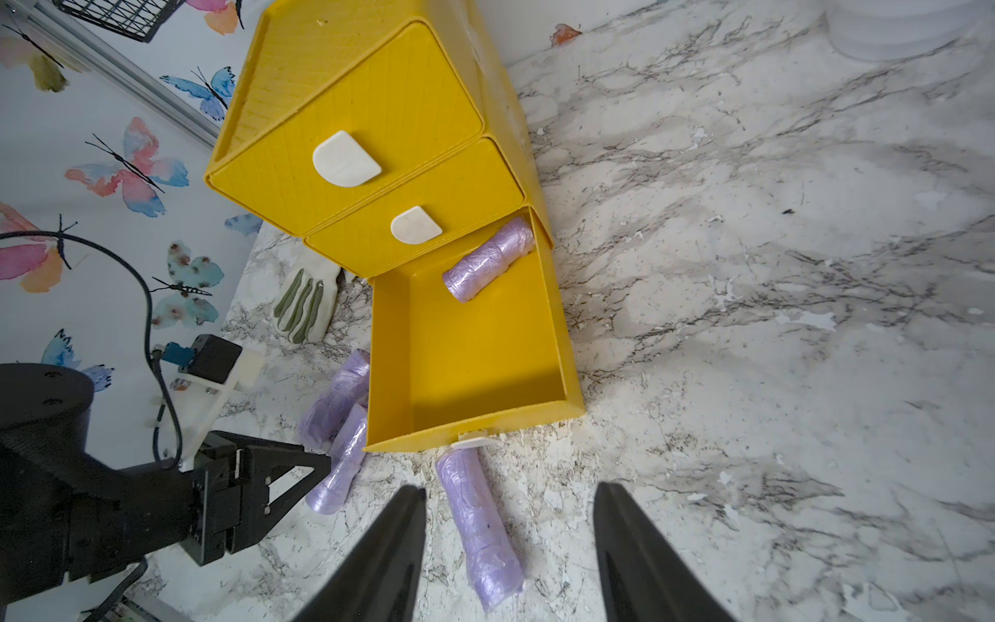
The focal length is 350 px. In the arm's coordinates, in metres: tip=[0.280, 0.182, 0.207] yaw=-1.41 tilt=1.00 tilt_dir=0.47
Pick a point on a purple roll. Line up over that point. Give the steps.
Purple roll: at (495, 573)
Where the gripper would land: (619, 502)
Offset right in the picture ≈ -0.086 m
Offset up in the picture ≈ -0.042 m
Picture right, in the arm's axes = (cos(yaw), sin(yaw)) = (cos(-1.41), sin(-1.41)) = (0.160, -0.987)
Picture up, in the arm's axes = (-sin(yaw), cos(yaw)) = (0.987, 0.160)
Move = offset right × picture right + offset up × picture up = -0.086 × (0.160, -0.987) + (-0.042) × (0.987, 0.160) = (-0.055, 0.078) m
Target = tip + move = (0.280, 0.182) + (-0.055, 0.078) = (0.225, 0.260) m
Distance to move = √((-0.055)² + 0.078²) = 0.095 m
Lined up before the move (within 0.02 m)? 0.095 ≥ 0.02, so no
